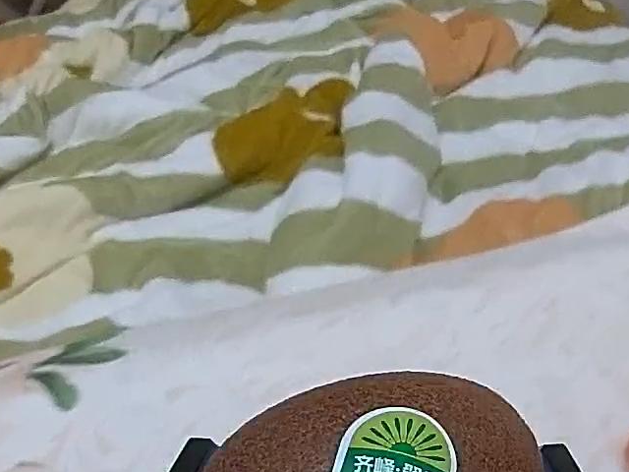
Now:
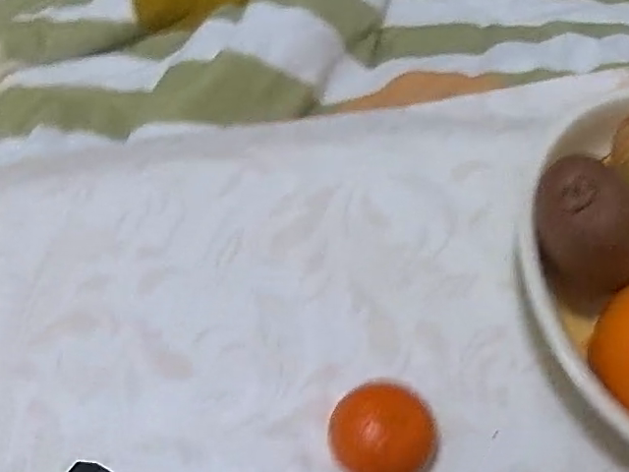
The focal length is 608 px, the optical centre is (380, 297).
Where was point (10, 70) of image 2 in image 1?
[99, 225]
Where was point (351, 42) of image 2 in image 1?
[430, 182]
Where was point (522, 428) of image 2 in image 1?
out of view
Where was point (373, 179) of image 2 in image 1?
[578, 288]
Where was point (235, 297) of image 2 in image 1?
[523, 385]
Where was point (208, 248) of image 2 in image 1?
[488, 353]
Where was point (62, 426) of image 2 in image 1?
out of view
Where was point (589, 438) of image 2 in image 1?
out of view
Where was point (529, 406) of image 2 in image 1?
out of view
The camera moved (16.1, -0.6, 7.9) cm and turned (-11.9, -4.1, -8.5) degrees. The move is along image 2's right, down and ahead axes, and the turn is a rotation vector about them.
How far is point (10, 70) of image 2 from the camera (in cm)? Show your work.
In image 1: (99, 225)
Lens distortion: too large to triangulate
Depth by eye ≈ 54.6 cm
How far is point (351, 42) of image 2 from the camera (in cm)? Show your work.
In image 1: (430, 182)
Lens distortion: too large to triangulate
Depth by eye ≈ 55.6 cm
